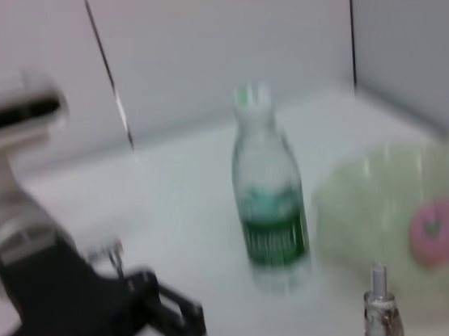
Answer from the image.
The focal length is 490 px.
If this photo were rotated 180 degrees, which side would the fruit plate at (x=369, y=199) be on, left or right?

Left.

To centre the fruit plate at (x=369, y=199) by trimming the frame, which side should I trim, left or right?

Left.

